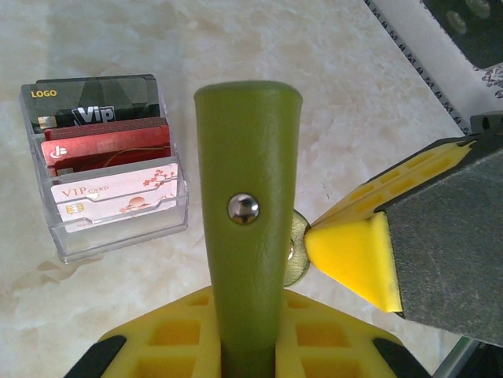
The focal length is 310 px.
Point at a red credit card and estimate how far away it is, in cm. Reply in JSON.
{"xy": [53, 134], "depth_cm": 21.8}
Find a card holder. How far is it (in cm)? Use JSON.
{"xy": [100, 210], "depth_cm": 24.6}
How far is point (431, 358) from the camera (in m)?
0.328
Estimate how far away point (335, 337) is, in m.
0.071
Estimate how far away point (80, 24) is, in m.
0.332
